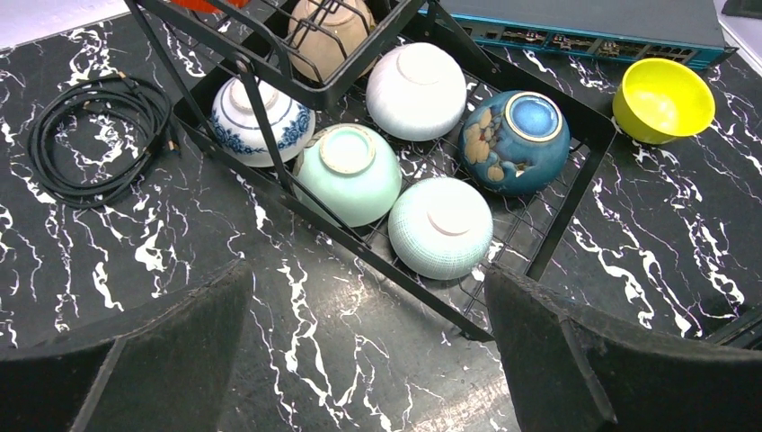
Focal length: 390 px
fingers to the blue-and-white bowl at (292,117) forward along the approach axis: 26.7 cm
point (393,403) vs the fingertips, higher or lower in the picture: lower
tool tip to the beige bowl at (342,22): 37.4 cm
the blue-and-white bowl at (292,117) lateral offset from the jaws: 8.5 cm to the left
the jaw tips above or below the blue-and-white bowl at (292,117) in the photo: below
